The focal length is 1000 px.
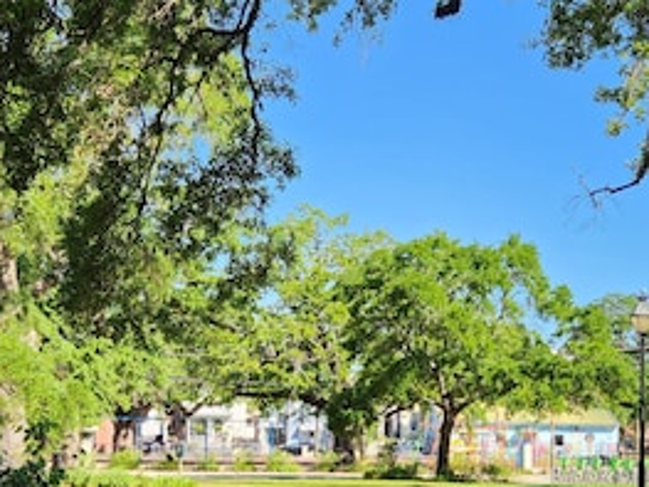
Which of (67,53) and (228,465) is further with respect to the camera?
(228,465)

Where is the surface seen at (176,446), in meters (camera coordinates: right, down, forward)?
(-9.45, 12.93, 62.90)

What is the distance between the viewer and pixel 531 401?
3999 centimetres

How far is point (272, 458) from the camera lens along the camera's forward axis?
175 ft

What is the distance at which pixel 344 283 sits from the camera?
151 feet

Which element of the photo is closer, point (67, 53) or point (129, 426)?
point (67, 53)

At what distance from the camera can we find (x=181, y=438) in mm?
71266

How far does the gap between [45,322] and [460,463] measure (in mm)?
25199

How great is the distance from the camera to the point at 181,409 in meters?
61.4

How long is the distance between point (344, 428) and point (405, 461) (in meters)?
4.12

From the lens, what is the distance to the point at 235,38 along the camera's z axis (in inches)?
403

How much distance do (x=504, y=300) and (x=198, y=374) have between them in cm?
1705

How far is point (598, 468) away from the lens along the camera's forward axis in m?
50.2

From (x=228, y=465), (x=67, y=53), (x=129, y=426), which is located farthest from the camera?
(x=129, y=426)

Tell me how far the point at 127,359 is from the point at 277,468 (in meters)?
22.6

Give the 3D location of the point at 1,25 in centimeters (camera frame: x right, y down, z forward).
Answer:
(-261, -173, 837)

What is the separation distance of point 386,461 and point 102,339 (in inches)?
847

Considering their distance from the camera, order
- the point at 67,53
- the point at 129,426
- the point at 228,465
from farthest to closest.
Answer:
the point at 129,426, the point at 228,465, the point at 67,53

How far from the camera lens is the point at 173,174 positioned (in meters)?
11.2

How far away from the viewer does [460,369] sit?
39.6 m

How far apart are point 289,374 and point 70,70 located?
127 feet

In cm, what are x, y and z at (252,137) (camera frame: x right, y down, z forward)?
(-78, -113, 1114)
